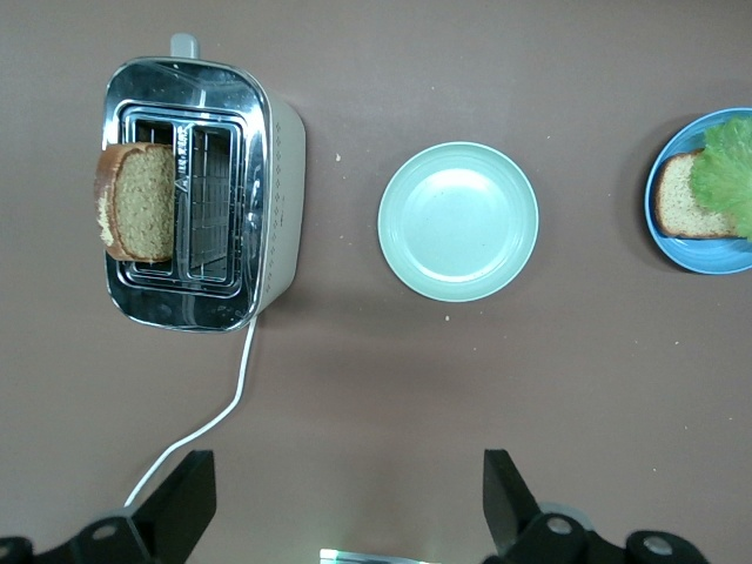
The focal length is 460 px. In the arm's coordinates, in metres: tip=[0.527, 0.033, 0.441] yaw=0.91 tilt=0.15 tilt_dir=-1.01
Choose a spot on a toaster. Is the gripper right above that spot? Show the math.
Toaster: at (236, 138)
Where the gripper would land: (389, 259)
Error right in the picture ≈ -0.128 m
Error up in the picture ≈ 0.137 m
Picture right, in the arm's axes = (cos(yaw), sin(yaw)) = (cos(0.91), sin(0.91)) = (0.614, 0.790)
Picture up, in the arm's axes = (-sin(yaw), cos(yaw)) = (-0.790, 0.614)
Move = error right × picture right + error up × picture up = -0.128 × (0.614, 0.790) + 0.137 × (-0.790, 0.614) = (-0.187, -0.017) m
Goal = tip + move = (0.527, 0.033) + (-0.187, -0.017) = (0.340, 0.016) m
Length of the move = √((-0.187)² + (-0.017)²) = 0.188 m
Lined up (within 0.02 m)? 0.188 ≥ 0.02, so no
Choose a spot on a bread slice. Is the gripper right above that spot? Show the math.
Bread slice: at (134, 185)
Where the gripper would land: (389, 259)
Error right in the picture ≈ -0.210 m
Error up in the picture ≈ 0.098 m
Picture right, in the arm's axes = (cos(yaw), sin(yaw)) = (cos(0.91), sin(0.91)) = (0.614, 0.790)
Picture up, in the arm's axes = (-sin(yaw), cos(yaw)) = (-0.790, 0.614)
Move = error right × picture right + error up × picture up = -0.210 × (0.614, 0.790) + 0.098 × (-0.790, 0.614) = (-0.206, -0.106) m
Goal = tip + move = (0.527, 0.033) + (-0.206, -0.106) = (0.321, -0.073) m
Length of the move = √((-0.206)² + (-0.106)²) = 0.232 m
Lined up (within 0.02 m)? 0.232 ≥ 0.02, so no
